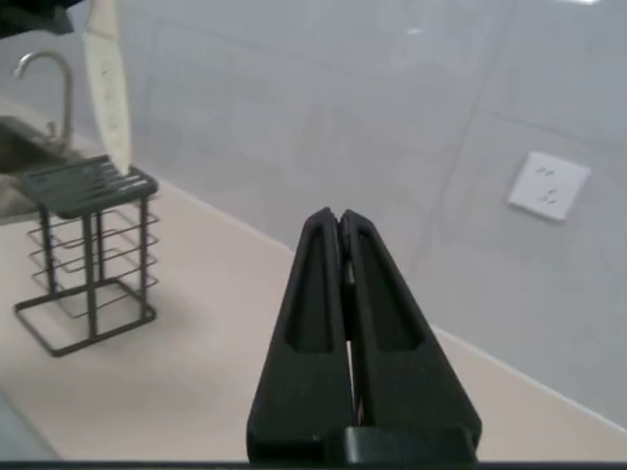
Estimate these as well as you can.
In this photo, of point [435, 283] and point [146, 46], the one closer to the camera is point [435, 283].
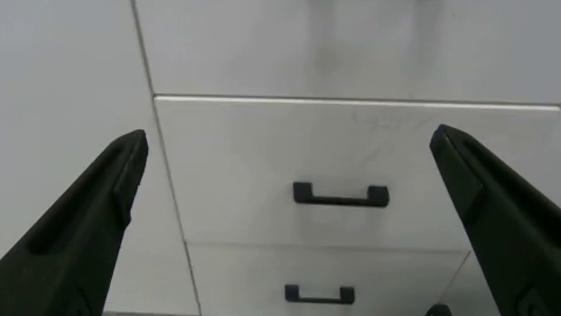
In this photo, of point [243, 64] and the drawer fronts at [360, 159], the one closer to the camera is point [243, 64].
